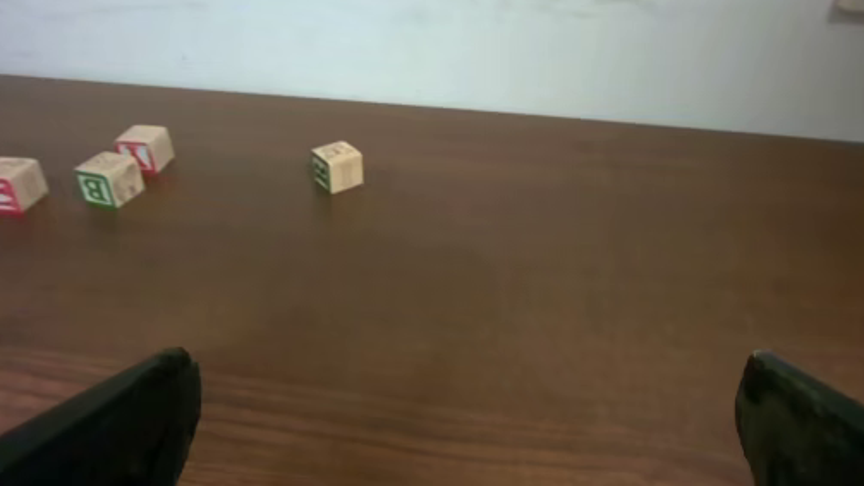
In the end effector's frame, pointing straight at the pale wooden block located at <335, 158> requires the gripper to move down.
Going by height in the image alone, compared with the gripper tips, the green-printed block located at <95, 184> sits higher.
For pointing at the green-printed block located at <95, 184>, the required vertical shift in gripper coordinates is down.
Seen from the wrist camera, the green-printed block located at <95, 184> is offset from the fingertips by 11.1 inches to the left.
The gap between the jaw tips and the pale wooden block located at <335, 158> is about 14.9 inches.
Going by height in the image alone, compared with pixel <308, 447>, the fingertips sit higher.
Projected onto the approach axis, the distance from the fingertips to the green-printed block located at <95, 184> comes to 11.9 inches.
